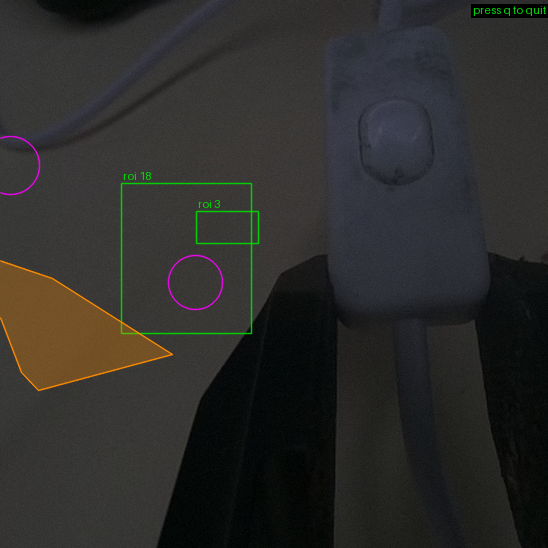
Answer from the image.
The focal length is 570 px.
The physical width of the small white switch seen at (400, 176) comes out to 11 mm.
